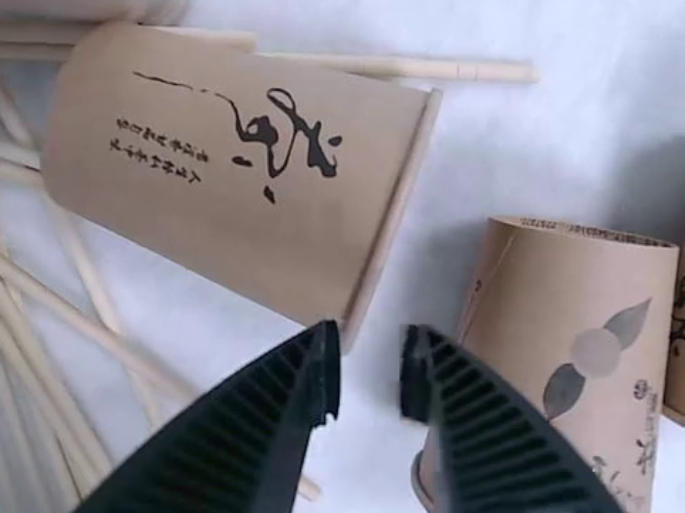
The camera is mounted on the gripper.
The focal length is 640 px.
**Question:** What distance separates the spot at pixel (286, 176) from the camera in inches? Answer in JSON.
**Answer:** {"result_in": 5.8}

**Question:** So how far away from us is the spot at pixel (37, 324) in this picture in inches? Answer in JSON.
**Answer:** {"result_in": 9.1}

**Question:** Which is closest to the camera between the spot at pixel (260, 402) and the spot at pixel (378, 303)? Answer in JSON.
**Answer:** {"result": "spot at pixel (260, 402)"}

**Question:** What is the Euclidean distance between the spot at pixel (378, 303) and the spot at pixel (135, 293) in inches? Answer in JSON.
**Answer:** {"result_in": 3.3}

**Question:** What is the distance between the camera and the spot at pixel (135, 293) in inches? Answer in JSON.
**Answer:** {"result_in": 8.9}

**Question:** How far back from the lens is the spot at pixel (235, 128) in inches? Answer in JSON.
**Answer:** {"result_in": 5.9}

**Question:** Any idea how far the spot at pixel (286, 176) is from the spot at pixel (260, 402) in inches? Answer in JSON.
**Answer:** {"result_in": 2.2}

